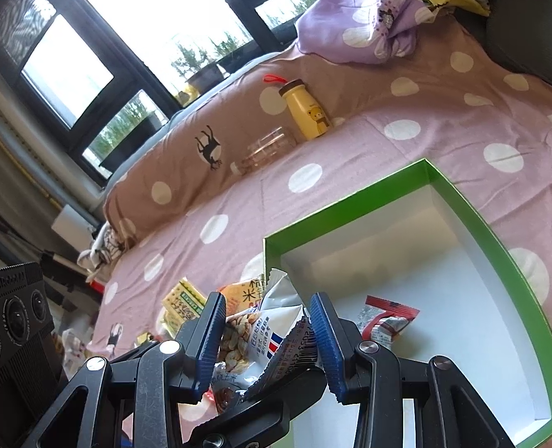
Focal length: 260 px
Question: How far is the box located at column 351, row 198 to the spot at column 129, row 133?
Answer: 55.4 in

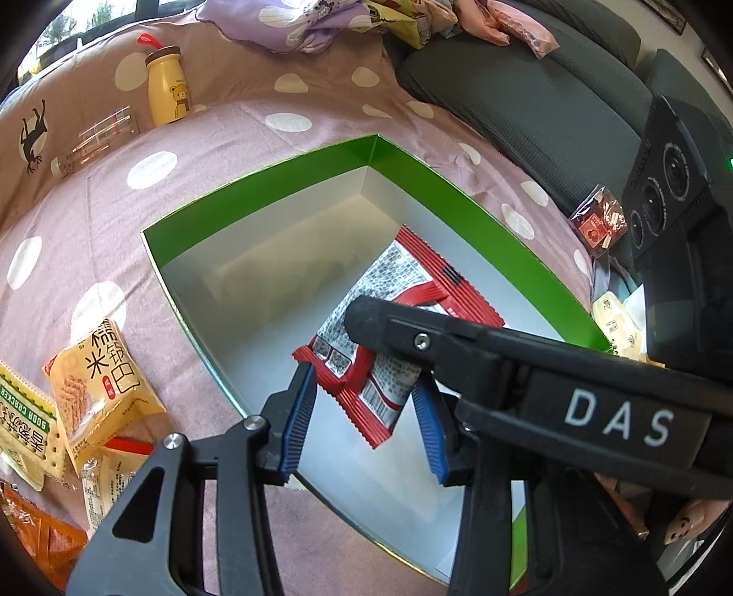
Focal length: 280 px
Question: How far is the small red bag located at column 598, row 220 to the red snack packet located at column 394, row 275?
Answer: 21.1 in

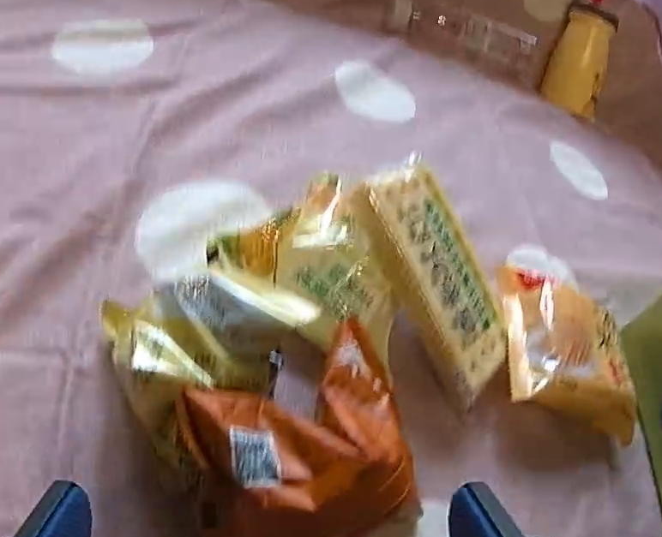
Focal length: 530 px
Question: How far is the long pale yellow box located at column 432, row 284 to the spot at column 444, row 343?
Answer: 1.0 in

